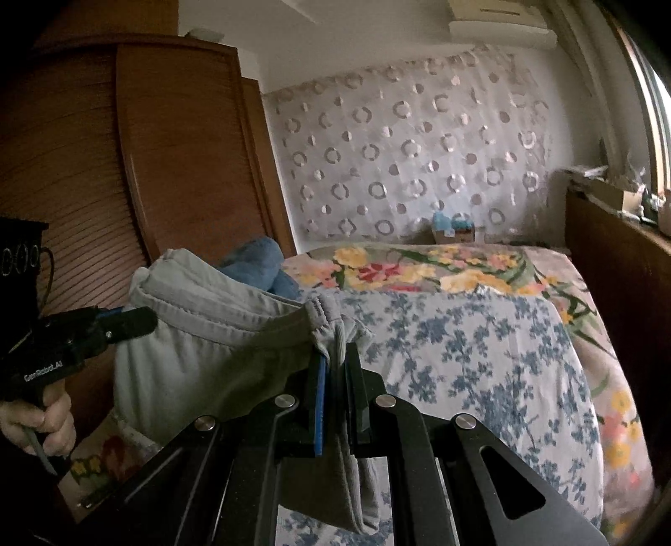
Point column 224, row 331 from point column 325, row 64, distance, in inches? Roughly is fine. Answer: about 95 in
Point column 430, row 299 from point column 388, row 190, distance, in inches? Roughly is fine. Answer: about 68 in
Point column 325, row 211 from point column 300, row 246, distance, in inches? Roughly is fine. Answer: about 18 in
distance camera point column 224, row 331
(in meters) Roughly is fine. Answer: about 0.16 m
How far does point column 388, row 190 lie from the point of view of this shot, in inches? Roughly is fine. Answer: about 77 in
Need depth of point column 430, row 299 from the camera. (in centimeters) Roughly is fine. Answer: about 46 cm
